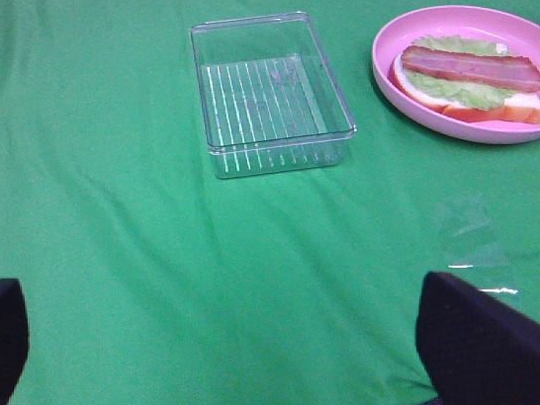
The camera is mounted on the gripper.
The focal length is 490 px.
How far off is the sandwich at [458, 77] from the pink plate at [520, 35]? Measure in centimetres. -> 12.7 cm
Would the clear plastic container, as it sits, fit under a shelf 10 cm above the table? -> yes
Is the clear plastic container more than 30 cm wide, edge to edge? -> no
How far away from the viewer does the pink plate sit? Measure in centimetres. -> 55.0 cm
